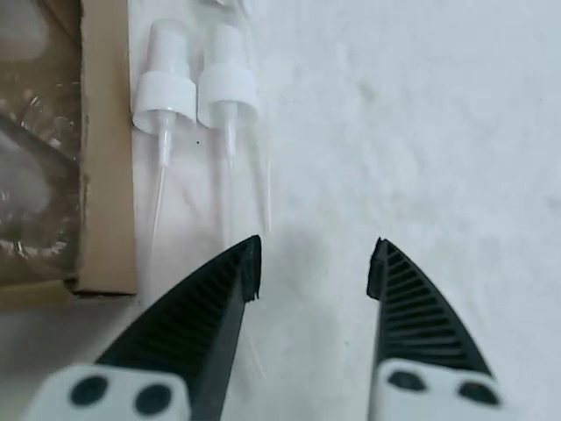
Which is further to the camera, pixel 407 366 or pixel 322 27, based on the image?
pixel 322 27

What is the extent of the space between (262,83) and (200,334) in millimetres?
119

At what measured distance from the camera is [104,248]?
127 millimetres

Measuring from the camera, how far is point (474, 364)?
0.080 metres

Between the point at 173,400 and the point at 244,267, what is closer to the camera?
the point at 173,400

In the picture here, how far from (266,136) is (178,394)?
0.118 m

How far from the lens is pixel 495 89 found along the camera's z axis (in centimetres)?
17.7

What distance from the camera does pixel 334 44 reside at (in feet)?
0.594

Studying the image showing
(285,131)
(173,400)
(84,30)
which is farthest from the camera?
(285,131)

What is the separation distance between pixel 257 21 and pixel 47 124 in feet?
0.330

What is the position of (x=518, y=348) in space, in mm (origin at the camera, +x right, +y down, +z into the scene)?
(87, 52, 151)

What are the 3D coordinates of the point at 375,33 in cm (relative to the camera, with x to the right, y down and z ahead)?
(4.0, -8.2, 18.3)

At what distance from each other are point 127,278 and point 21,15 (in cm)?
11.9

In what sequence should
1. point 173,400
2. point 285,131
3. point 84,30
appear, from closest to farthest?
1. point 173,400
2. point 84,30
3. point 285,131

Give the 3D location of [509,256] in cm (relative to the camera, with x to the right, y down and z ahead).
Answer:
(8.9, 1.8, 15.9)

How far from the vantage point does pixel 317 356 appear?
0.149 metres

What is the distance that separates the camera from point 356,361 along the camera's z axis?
0.489 ft

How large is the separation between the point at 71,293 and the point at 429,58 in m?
0.170

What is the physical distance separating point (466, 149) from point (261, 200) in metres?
0.090

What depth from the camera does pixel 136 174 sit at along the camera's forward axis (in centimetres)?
16.4

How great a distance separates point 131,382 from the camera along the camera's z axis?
7.3 cm

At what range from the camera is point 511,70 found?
0.180m

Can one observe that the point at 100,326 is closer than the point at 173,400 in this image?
No
